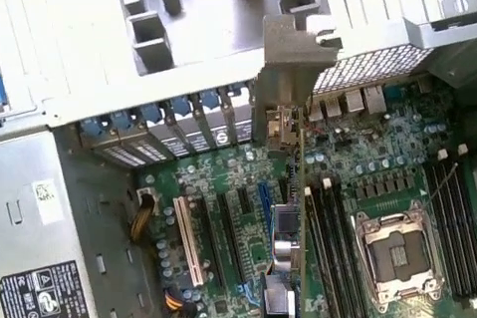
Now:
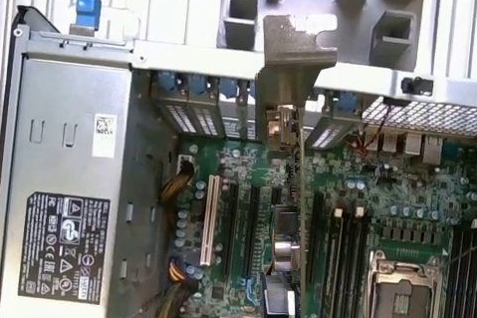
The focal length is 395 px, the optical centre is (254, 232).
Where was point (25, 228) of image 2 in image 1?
[5, 315]
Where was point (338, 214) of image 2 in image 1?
[307, 193]
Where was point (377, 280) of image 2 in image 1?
[368, 241]
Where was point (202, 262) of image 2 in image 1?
[195, 283]
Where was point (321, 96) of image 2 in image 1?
[243, 89]
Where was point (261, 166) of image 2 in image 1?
[220, 173]
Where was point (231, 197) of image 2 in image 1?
[201, 212]
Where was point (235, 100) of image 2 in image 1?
[163, 121]
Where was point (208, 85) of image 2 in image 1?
[133, 117]
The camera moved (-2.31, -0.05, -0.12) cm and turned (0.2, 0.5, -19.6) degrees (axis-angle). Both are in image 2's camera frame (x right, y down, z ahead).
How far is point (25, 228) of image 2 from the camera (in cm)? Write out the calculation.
In image 1: (5, 315)
Lens distortion: small
Without the rotation = (5, 315) rotated by (-0.2, -0.5, 19.6) degrees = (-14, 227)
Disparity in x = -14 - 25 = -39 px
Pixels from centre = -14 - 254 = -268 px
Depth = (focal length * move right - pixels from centre * move ahead) / disparity = (395 * (-2.31) - (-268) * (-0.12)) / (-39) = (-912.45 - 32.16) / (-39) = -944.61 / (-39) = 24.2 cm
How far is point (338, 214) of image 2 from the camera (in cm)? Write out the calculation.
In image 1: (307, 193)
Lens distortion: small
Without the rotation = (307, 193) rotated by (-0.2, -0.5, 19.6) degrees = (313, 214)
Disparity in x = 313 - 338 = -25 px
Pixels from centre = 313 - 254 = 59 px
Depth = (focal length * move right - pixels from centre * move ahead) / disparity = (395 * (-2.31) - 59 * (-0.12)) / (-25) = (-912.45 - (-7.08)) / (-25) = -905.37 / (-25) = 36.2 cm
